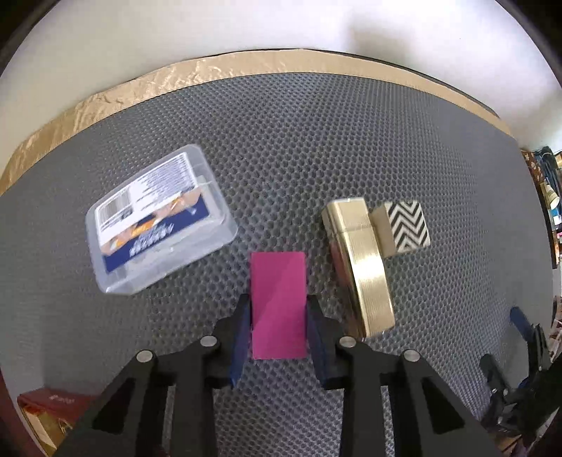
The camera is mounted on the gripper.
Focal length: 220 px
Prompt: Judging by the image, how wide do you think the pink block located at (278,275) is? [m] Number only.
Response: 0.028

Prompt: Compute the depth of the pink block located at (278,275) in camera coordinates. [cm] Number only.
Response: 11.0

